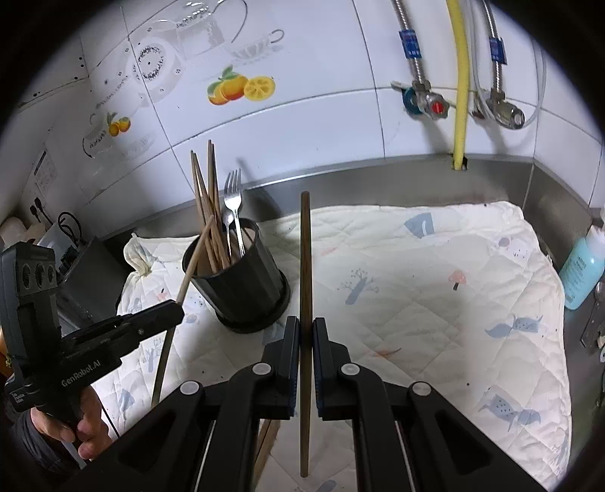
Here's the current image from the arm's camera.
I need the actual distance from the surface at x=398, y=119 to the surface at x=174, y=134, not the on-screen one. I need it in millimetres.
The straight-line distance between the surface at x=398, y=119 and the surface at x=174, y=134 is 348 millimeters.

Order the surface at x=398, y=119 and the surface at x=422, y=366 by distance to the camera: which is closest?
Of the surface at x=398, y=119 and the surface at x=422, y=366, the shallower in depth is the surface at x=422, y=366.

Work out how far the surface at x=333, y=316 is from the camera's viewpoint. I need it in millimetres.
The picture puts the surface at x=333, y=316 at a depth of 278 millimeters.

